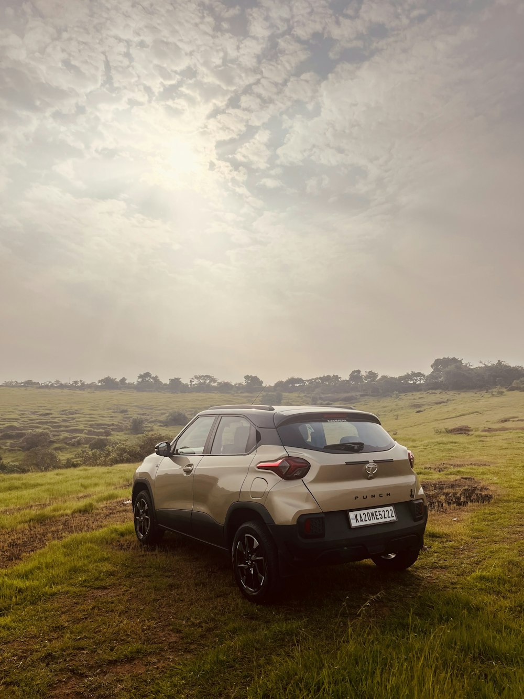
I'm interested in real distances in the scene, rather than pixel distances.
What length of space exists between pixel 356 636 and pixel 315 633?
0.37 m

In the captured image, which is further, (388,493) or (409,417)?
(409,417)

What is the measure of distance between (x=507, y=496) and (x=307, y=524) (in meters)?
7.99

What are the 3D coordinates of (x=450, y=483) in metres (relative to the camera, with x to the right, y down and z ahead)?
(5.13, 3.64, 12.17)

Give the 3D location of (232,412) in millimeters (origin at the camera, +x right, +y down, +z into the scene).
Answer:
(-366, 784, 5527)

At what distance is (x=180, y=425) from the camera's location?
7769cm

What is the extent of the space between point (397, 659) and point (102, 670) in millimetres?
2173

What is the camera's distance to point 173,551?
631 centimetres

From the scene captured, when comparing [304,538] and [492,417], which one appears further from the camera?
[492,417]

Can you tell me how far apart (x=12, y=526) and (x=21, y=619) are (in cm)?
544

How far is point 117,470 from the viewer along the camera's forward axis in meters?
21.8

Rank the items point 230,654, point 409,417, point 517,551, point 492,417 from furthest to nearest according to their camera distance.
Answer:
point 409,417, point 492,417, point 517,551, point 230,654

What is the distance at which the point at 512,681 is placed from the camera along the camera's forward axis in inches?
113

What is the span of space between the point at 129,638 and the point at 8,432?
2559 inches

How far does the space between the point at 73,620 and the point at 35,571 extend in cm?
164

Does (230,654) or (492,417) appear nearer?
(230,654)

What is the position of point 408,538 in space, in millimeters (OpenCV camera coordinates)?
(1527, 1960, 4645)

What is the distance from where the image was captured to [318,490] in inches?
164

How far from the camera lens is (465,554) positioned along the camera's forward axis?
607 cm

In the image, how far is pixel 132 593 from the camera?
4.85 meters

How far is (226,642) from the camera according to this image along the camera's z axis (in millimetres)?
3629

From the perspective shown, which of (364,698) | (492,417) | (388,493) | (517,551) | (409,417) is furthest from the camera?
(409,417)

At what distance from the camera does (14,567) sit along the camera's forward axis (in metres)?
5.69
